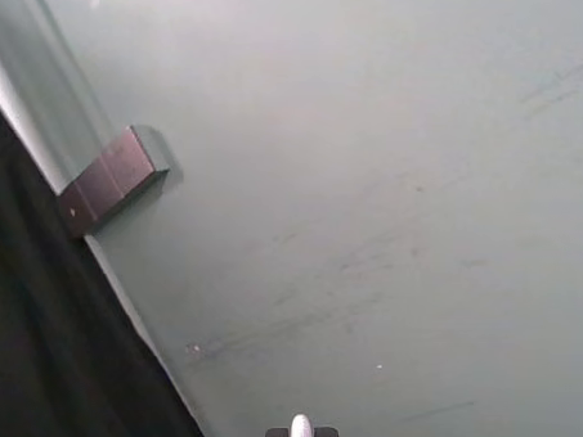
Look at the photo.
### Roughly how far is the surface at (206, 63) from the surface at (158, 379) in the actual scene? Answer in a sentence.
As the crow flies, the surface at (206, 63) to the surface at (158, 379) is 57.1 cm.

### Roughly how far is the surface at (433, 90) from the surface at (12, 255) in the actual scene? Answer in a sentence.
As the crow flies, the surface at (433, 90) to the surface at (12, 255) is 76.0 cm.

### Roughly how far is the surface at (514, 275) from the surface at (502, 404) in the actual scene? Answer in a sentence.
As the crow flies, the surface at (514, 275) to the surface at (502, 404) is 18.4 cm.

### How far off is the surface at (433, 90) from whoever took this picture? Answer in a sentence.
Judging by eye, the surface at (433, 90) is 64.5 cm from the camera.

